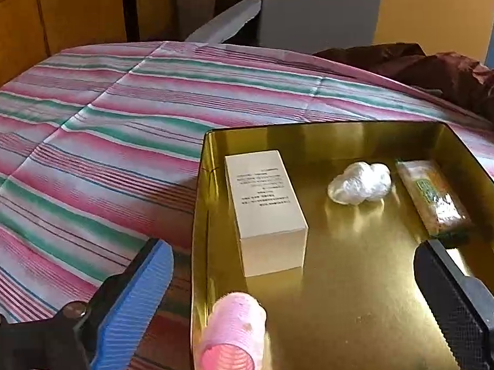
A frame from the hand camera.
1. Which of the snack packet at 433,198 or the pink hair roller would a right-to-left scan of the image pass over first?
the snack packet
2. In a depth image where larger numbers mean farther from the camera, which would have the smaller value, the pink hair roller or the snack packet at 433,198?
the pink hair roller
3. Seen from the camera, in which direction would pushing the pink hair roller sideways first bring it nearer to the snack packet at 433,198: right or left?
right
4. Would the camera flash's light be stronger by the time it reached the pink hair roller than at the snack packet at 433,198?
yes
